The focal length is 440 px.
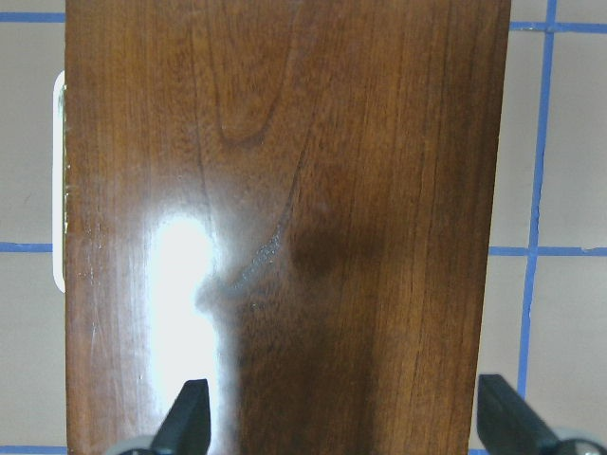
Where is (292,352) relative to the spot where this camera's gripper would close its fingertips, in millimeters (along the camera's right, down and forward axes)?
(-21, 20, 112)

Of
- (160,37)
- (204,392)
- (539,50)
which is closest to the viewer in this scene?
(204,392)

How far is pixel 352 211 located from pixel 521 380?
1.259ft

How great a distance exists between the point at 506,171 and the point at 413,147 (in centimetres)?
27.7

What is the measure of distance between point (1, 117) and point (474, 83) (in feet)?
1.555

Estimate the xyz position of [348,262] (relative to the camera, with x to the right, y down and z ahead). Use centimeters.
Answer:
(2.5, 2.2, 26.7)

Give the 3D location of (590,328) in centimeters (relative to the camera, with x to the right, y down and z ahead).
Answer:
(32.8, 11.8, 50.7)

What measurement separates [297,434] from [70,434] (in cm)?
14.1

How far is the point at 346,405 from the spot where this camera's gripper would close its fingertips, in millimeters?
129

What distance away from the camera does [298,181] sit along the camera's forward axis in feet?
0.858

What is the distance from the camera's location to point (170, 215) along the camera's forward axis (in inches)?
10.32

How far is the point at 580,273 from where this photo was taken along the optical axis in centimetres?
49.9

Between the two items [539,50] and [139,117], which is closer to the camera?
[139,117]

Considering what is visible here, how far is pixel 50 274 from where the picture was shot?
1.587 feet

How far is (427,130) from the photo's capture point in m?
0.259

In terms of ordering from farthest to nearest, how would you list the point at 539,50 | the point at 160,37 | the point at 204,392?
1. the point at 539,50
2. the point at 160,37
3. the point at 204,392

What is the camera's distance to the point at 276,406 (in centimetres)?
27.6

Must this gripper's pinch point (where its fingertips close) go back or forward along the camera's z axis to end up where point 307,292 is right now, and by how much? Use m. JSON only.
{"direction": "forward", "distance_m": 0.108}

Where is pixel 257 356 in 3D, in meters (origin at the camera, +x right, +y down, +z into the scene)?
(-0.031, 0.081, 0.273)

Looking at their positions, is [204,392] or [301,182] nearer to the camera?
[204,392]

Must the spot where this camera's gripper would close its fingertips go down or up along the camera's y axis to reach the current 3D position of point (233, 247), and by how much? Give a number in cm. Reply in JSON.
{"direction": "up", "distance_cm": 4.6}

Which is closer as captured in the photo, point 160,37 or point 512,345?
point 160,37

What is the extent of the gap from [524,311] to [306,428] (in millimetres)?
338

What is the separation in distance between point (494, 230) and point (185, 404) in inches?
17.44

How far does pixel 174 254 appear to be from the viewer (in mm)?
265

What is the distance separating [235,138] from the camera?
0.847ft

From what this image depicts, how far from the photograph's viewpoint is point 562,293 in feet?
1.646
